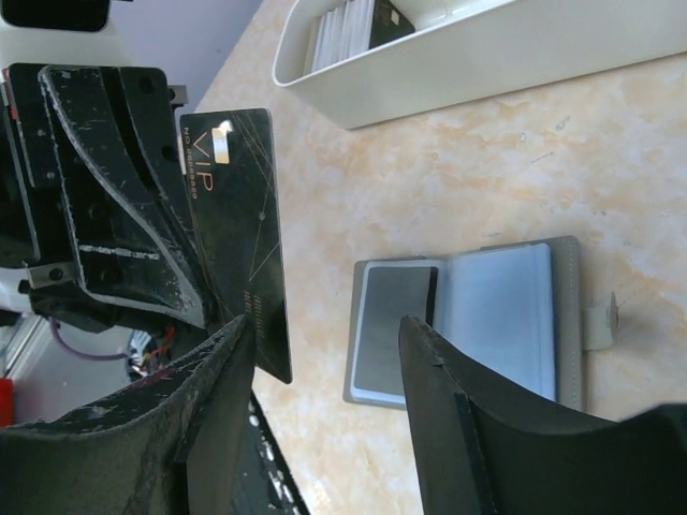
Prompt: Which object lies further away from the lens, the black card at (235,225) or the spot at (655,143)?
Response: The spot at (655,143) is deeper.

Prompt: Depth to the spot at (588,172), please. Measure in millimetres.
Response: It's roughly 271 mm from the lens.

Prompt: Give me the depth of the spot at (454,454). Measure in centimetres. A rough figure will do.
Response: Its depth is about 8 cm.

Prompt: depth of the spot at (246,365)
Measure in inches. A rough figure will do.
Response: That's 5 in.

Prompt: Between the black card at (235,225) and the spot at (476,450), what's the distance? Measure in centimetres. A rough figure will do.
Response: approx 10 cm

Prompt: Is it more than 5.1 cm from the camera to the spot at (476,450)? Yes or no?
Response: Yes

